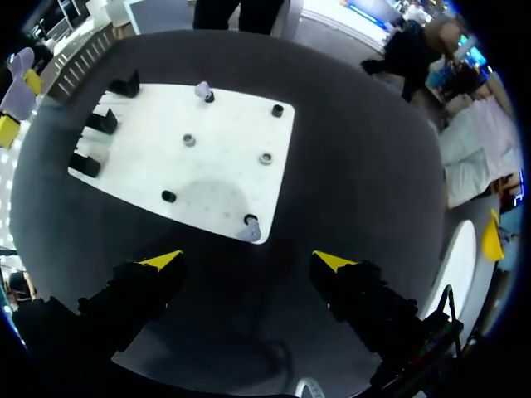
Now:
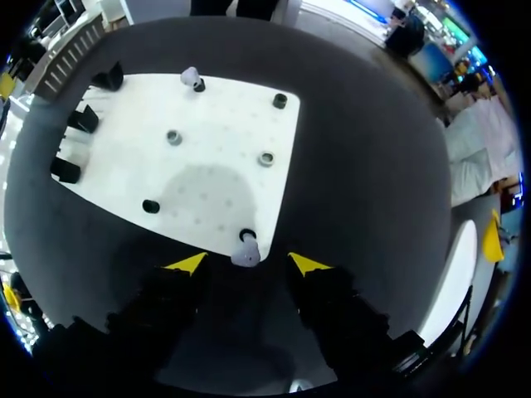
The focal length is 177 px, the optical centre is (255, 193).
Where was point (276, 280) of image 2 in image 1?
[274, 262]
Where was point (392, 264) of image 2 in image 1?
[382, 255]
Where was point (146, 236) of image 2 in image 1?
[162, 222]
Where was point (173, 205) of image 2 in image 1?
[188, 195]
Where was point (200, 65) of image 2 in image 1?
[208, 78]
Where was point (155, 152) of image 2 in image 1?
[172, 151]
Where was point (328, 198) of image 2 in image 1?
[318, 192]
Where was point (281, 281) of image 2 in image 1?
[278, 263]
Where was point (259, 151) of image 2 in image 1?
[259, 152]
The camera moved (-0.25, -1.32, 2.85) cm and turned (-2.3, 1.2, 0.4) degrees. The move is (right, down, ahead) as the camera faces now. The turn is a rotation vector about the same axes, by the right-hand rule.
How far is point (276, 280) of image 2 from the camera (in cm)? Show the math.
Same point in image 1: (274, 262)
Lens distortion: too large to triangulate
Depth by eye: about 13.4 cm
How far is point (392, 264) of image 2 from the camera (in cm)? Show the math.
Same point in image 1: (382, 255)
Lens distortion: too large to triangulate
Depth by eye: about 14.1 cm
